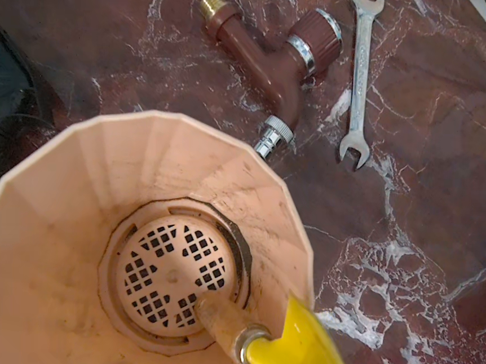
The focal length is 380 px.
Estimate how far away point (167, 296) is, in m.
0.26
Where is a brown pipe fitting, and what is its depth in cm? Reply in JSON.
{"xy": [280, 69], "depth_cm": 28.0}
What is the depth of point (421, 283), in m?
0.32
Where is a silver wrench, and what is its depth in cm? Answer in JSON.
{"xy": [370, 7], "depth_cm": 31.8}
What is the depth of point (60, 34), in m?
0.27
